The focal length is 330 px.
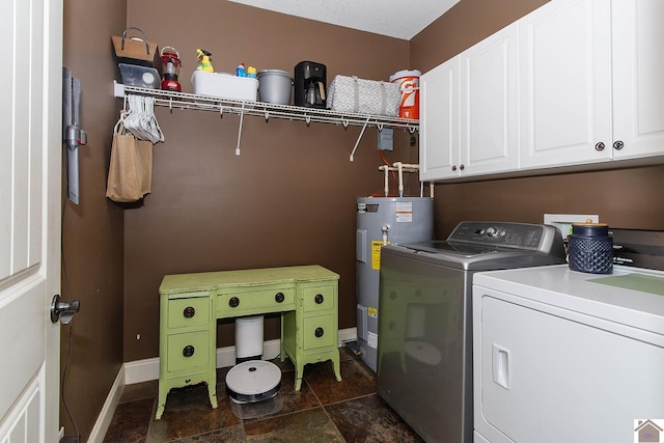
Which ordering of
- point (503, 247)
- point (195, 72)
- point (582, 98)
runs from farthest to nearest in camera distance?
point (195, 72) > point (503, 247) > point (582, 98)

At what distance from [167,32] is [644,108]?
259 cm

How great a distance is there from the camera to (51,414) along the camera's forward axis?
0.83 m

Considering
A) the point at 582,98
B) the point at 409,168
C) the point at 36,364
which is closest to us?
the point at 36,364

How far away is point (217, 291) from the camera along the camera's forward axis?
1.92 metres

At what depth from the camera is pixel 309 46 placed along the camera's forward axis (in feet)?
8.50

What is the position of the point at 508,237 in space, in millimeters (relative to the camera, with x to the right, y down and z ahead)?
(907, 80, 1684)

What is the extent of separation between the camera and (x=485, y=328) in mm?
1268

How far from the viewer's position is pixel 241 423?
1743 millimetres

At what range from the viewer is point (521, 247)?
1583 mm

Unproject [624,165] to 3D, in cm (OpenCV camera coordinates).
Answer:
(124, -24, 139)

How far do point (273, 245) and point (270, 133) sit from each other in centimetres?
84

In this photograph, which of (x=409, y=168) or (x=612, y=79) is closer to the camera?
(x=612, y=79)

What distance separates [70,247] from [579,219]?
7.33ft

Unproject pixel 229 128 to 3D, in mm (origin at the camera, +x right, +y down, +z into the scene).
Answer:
(-731, -668, 2348)

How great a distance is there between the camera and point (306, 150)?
256cm

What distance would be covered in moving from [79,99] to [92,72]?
0.62 metres

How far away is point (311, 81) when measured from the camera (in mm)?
2295

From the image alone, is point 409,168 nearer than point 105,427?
No

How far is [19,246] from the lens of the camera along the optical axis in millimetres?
650

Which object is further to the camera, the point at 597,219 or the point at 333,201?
the point at 333,201

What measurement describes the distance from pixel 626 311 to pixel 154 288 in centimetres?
240

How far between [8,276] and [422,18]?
2904 mm
